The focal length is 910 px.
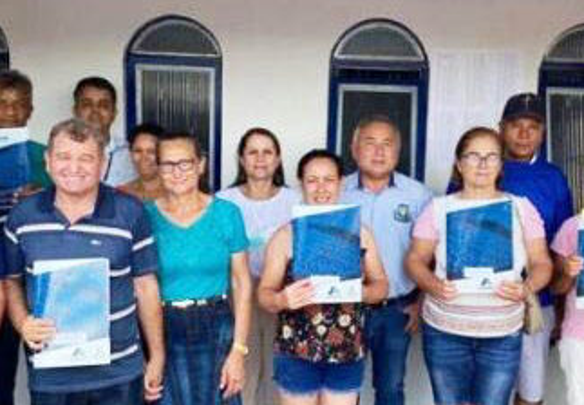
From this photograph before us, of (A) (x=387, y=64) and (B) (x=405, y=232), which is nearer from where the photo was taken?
(B) (x=405, y=232)

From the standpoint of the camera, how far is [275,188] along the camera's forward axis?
4.23 metres

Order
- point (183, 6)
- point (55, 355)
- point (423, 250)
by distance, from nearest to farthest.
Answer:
point (55, 355), point (423, 250), point (183, 6)

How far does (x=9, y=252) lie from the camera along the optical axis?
3.32 metres

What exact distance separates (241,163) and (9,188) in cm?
103

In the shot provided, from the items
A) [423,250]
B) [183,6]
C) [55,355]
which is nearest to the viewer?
[55,355]

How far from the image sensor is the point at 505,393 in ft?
12.6

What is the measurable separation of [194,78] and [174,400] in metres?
2.17

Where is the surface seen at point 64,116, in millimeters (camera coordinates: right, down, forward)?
(-1293, -485, 5214)

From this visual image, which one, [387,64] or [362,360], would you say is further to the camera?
[387,64]

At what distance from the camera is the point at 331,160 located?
3701 millimetres

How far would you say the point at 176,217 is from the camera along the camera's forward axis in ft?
11.6

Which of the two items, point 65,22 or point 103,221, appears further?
point 65,22

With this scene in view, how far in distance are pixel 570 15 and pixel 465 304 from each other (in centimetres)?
214

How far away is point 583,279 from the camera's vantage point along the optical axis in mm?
3763

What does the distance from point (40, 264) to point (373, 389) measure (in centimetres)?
223

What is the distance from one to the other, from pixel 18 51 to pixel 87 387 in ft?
8.30

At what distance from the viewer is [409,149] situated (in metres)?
5.18

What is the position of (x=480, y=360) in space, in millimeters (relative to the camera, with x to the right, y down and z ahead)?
(800, 672, 3821)

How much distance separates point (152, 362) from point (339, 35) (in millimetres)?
2368

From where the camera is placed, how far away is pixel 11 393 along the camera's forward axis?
172 inches

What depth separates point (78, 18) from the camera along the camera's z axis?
16.9ft

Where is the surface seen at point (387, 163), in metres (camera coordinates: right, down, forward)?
(0.42, -0.17, 4.04)
